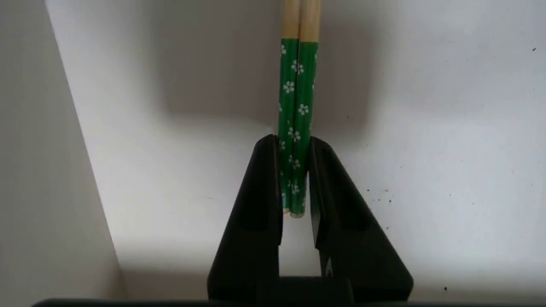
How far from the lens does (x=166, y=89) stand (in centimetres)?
13.8

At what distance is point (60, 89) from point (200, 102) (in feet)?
0.21

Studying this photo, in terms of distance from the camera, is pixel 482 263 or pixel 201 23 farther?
pixel 482 263

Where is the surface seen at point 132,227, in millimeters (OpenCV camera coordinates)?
(-88, 47, 176)

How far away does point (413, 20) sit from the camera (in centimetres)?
12.3

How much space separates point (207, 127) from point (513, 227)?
0.19 meters

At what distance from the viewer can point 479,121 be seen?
0.466 ft

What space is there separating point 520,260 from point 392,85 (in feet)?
0.50

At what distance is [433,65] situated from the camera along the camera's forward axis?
131mm

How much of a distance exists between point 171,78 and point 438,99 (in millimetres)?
131

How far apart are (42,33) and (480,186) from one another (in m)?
0.23

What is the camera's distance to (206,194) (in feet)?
0.54

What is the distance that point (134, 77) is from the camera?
13.5 centimetres

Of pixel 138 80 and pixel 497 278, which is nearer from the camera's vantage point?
pixel 138 80

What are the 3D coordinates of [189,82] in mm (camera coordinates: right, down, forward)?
(-40, -34, 136)

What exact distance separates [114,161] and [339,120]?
12.4 cm

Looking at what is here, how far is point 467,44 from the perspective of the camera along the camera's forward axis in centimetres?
12.7

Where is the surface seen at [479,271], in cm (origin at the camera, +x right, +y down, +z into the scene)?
(13.9, 8.0, 18.7)

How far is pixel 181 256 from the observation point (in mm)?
187

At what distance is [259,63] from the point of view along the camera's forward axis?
0.13 meters
